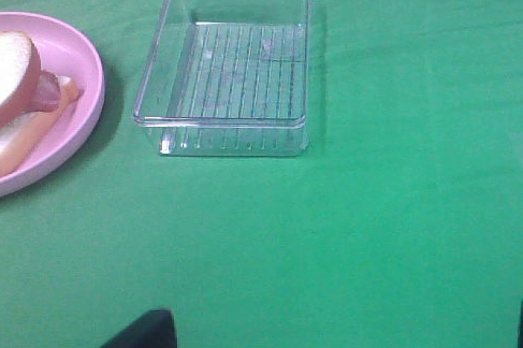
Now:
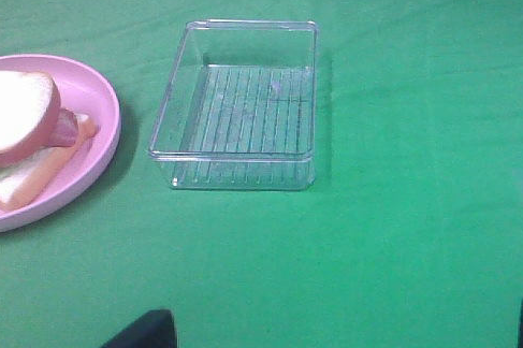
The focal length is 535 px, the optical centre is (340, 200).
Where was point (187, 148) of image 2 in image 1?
[175, 113]
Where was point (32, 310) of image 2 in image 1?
[19, 283]
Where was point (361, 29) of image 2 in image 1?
out of view
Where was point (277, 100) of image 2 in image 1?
[269, 60]
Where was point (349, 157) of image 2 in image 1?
[344, 121]
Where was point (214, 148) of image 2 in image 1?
[203, 113]
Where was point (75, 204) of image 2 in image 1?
[60, 172]
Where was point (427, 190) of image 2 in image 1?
[425, 156]
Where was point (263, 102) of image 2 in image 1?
[254, 63]
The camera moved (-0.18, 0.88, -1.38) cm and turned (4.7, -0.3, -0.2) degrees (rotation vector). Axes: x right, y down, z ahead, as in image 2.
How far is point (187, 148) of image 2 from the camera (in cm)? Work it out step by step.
In image 1: (175, 113)
Lens distortion: small
With the camera's turn undone = (175, 113) rotated by (-4.7, 0.3, 0.2) degrees = (180, 157)
Disparity in y = 157 − 148 = 9 px, too small to triangulate
Depth ≈ 48.9 cm
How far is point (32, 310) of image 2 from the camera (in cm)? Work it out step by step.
In image 1: (19, 283)
Lens distortion: small
With the camera's turn undone = (19, 283) rotated by (-4.7, 0.3, 0.2) degrees = (17, 327)
Disparity in y = 327 − 310 = 17 px
Pixels from centre = 327 − 200 = 127 px
Depth = (focal length × move down − pixels from centre × move ahead) ÷ disparity = (535 × 0.88 − 127 × (-1.38)) ÷ 17 = (470.8 − (-175.26)) ÷ 17 = 646.06 ÷ 17 = 38.0 cm
